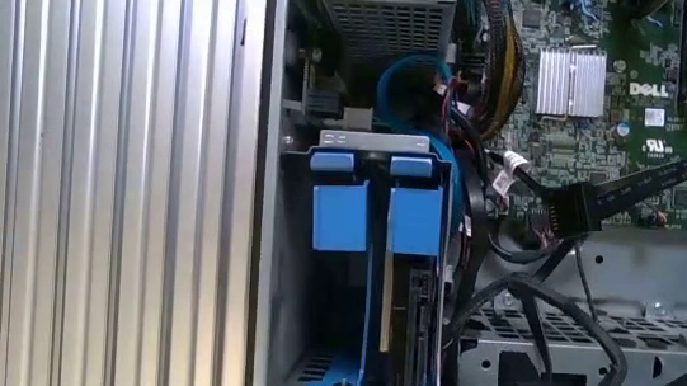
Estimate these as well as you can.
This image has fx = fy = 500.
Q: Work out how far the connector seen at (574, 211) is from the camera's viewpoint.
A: The camera sees the connector seen at (574, 211) at a depth of 13.8 centimeters.
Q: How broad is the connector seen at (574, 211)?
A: Width-wise, the connector seen at (574, 211) comes in at 1.3 centimeters.
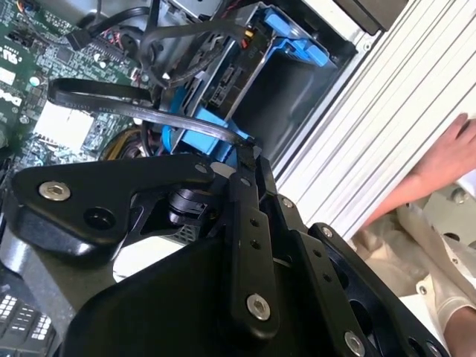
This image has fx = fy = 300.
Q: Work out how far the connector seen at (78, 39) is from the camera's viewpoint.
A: The camera sees the connector seen at (78, 39) at a depth of 25.4 centimeters.
